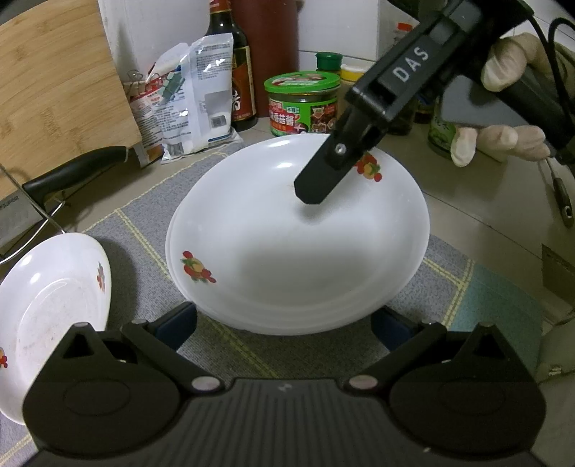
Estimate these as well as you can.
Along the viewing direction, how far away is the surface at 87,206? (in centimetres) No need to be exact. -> 28 centimetres from the camera.
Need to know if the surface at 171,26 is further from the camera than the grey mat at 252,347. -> Yes.
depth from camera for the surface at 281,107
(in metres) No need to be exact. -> The surface at 281,107 sits about 0.31 metres away.
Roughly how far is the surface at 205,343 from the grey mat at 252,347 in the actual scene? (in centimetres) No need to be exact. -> About 3 centimetres.
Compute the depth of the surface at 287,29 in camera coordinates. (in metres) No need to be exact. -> The surface at 287,29 sits about 0.32 metres away.
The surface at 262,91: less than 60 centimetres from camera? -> Yes.
